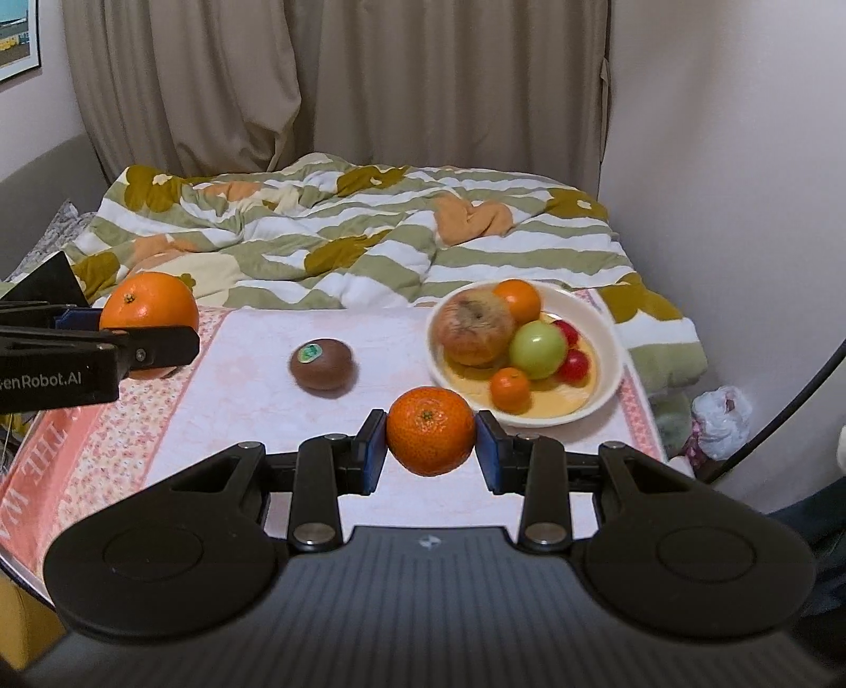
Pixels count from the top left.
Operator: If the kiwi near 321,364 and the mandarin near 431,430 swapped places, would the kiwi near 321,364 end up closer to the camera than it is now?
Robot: yes
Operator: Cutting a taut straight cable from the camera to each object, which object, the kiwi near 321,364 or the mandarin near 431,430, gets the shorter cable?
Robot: the mandarin
